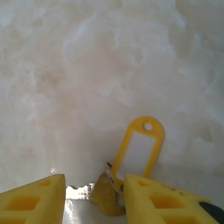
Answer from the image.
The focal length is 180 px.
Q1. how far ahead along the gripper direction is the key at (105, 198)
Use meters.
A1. 0.008 meters

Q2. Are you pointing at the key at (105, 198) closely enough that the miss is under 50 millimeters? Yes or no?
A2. Yes

